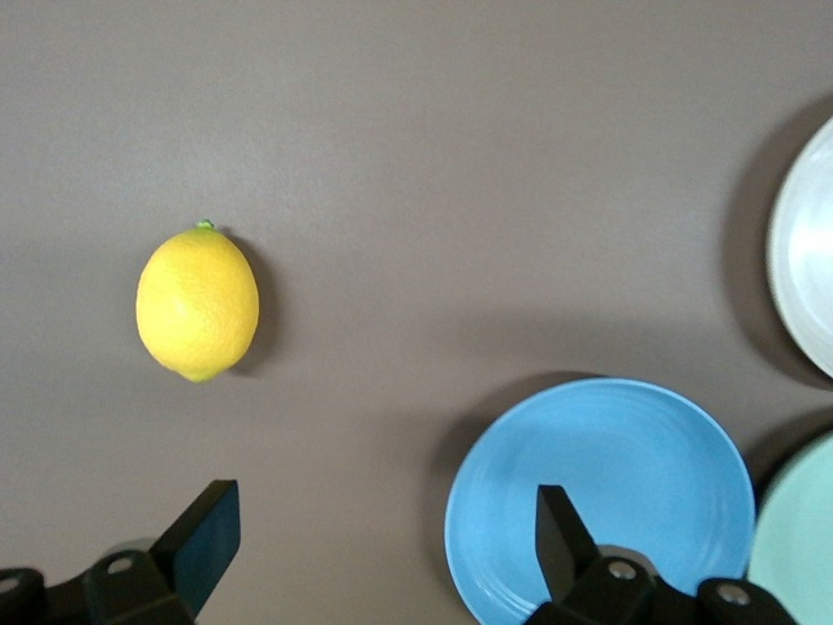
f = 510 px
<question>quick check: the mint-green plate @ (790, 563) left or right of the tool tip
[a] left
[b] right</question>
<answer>b</answer>
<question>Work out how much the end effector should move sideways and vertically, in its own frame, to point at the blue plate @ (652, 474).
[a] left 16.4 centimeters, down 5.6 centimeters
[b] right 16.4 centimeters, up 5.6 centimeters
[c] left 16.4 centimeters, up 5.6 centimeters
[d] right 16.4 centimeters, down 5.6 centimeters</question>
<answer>d</answer>
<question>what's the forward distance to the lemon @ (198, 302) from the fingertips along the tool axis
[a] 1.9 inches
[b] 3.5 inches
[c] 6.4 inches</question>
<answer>b</answer>
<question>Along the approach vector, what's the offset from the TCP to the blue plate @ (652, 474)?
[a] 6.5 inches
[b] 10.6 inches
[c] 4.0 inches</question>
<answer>a</answer>
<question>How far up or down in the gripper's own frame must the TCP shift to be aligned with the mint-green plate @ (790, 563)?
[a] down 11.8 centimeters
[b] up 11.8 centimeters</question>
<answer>a</answer>
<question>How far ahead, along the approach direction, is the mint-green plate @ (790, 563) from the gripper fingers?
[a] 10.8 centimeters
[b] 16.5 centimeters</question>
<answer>b</answer>
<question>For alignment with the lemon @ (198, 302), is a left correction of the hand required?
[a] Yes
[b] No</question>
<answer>a</answer>
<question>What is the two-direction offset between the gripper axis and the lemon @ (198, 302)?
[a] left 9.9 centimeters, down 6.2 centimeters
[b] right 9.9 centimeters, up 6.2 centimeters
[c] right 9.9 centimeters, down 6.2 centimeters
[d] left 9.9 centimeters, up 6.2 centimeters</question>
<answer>d</answer>
